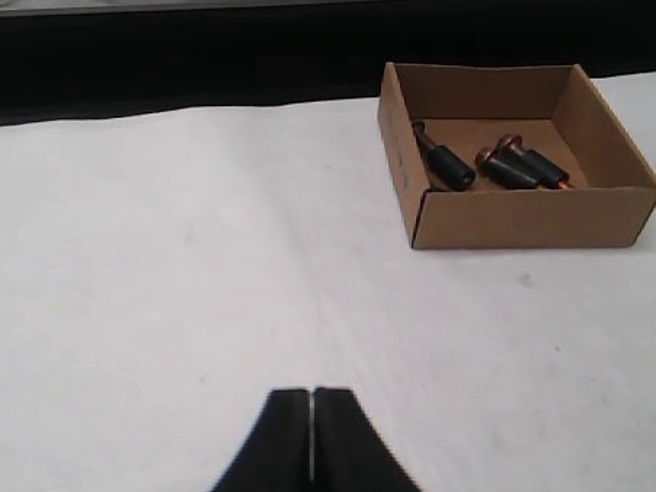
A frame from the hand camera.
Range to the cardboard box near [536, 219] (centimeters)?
It's about 44.8 cm away.
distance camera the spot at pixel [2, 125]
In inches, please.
Maybe 21.1 in.
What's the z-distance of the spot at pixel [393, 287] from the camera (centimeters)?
I'd say 43.2 cm.
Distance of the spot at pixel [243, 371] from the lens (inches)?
Looks like 14.8 in.
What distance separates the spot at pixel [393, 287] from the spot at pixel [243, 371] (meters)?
It's about 0.108 m.
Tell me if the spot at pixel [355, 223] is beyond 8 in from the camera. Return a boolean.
true
